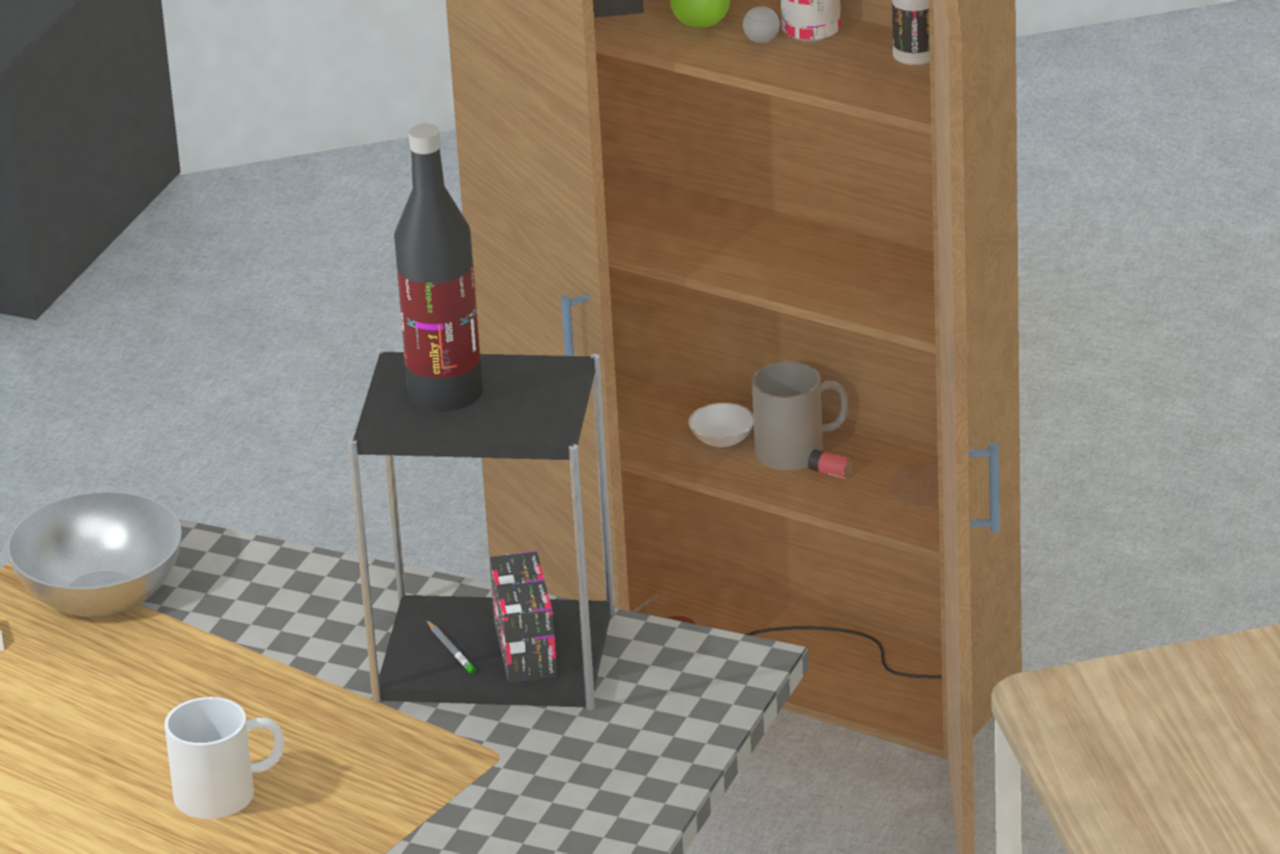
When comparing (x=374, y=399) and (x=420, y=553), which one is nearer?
(x=374, y=399)

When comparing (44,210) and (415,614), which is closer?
(415,614)

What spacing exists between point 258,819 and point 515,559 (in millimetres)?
404

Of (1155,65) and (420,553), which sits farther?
(1155,65)

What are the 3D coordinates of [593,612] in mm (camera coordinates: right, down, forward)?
(-49, 194, 5289)

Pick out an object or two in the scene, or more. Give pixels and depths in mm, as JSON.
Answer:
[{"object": "pencil", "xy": [452, 648], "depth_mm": 5235}, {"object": "bowl", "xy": [95, 551], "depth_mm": 5433}]

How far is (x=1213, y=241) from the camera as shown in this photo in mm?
7279

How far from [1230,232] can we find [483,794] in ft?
8.332

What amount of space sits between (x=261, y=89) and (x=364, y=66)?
0.158 meters

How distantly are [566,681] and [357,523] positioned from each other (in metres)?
0.286

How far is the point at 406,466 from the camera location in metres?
6.882

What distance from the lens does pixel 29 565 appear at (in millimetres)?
5386

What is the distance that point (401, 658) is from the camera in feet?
17.178

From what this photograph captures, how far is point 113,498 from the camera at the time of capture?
5.430 metres

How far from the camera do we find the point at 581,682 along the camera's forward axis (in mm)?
5184

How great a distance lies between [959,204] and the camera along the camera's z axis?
5.456 metres

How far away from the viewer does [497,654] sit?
5234mm

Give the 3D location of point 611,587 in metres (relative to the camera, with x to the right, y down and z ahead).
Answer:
(-0.030, 0.168, 5.292)
